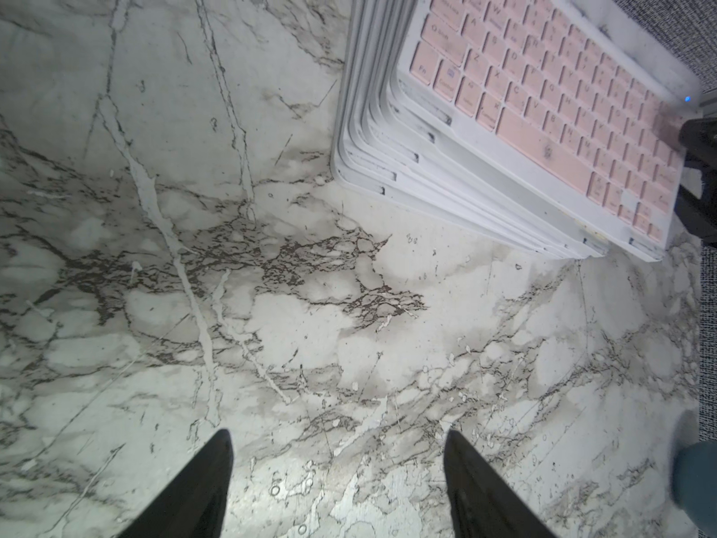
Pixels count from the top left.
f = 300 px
Prompt: distance left right from fingers to the pink-keyed keypad?
1: left by 0.106 m 2: right by 0.106 m
Response: 2

Prompt: Depth estimate for the pink-keyed keypad, please.
1: 0.181 m 2: 0.105 m
Response: 1

